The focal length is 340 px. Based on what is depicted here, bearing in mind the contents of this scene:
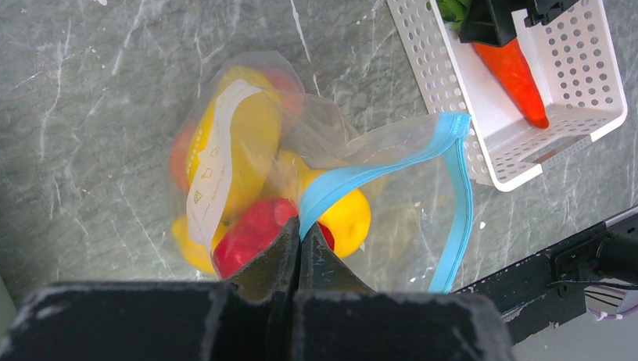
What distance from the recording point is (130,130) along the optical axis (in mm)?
330

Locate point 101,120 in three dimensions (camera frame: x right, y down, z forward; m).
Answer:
(-0.209, -0.057, 0.322)

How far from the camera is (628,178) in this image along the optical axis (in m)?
0.526

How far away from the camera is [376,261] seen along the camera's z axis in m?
0.413

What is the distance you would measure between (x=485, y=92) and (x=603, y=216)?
0.960 ft

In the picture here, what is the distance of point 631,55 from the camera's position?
50.9 cm

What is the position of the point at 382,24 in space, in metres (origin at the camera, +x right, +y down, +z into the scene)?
(0.074, -0.182, 0.394)

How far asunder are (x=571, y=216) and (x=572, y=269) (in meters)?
0.079

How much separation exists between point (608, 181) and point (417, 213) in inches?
13.30

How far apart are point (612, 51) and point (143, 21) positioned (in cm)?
51.4

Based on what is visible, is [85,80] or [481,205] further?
[481,205]

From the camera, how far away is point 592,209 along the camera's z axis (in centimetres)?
50.8

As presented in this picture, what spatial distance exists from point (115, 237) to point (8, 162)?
11.2 centimetres

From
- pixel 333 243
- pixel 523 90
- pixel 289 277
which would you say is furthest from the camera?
pixel 523 90

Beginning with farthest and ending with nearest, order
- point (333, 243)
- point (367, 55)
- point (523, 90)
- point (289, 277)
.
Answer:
point (523, 90) > point (367, 55) > point (333, 243) > point (289, 277)

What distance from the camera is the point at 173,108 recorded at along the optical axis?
0.339 m

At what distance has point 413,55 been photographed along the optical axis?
389 millimetres

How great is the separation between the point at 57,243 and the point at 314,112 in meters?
0.287

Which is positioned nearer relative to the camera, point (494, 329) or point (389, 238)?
point (494, 329)

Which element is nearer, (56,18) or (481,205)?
(56,18)

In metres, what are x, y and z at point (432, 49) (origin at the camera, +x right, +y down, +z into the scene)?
(0.118, -0.136, 0.351)

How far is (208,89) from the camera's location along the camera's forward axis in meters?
0.347

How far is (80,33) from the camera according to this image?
313mm
